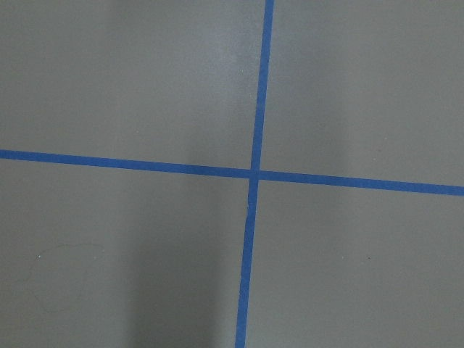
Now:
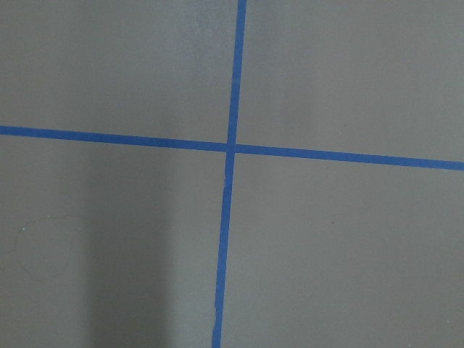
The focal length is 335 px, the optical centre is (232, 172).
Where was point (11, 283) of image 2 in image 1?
[23, 313]
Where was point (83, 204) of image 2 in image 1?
[100, 231]
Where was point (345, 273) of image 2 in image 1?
[385, 319]
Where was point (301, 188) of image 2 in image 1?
[331, 219]
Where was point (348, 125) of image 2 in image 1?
[383, 150]
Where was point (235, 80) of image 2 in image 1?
[259, 105]
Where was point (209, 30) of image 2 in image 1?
[233, 56]
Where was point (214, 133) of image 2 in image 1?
[237, 159]
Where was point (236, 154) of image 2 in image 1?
[260, 181]
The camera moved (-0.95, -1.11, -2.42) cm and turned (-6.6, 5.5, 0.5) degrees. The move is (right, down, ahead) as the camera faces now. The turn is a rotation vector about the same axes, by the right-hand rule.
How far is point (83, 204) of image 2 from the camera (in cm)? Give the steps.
Match in image 1: (100, 231)
Lens distortion: small
With the camera's turn undone = (100, 231) rotated by (6.6, -5.5, -0.5) degrees = (64, 195)
Disparity in x = 64 − 83 = -19 px
Pixels from centre = 64 − 232 = -168 px
Depth = (focal length × move right − pixels from centre × move ahead) ÷ disparity = (335 × (-0.95) − (-168) × (-2.42)) ÷ (-19) = (-318.25 − 406.56) ÷ (-19) = -724.81 ÷ (-19) = 38.1 cm
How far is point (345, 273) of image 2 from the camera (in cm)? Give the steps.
Match in image 1: (385, 319)
Lens distortion: small
With the camera's turn undone = (385, 319) rotated by (6.6, -5.5, -0.5) degrees = (343, 269)
Disparity in y = 269 − 273 = -4 px, too small to triangulate
Depth ≈ 39.4 cm
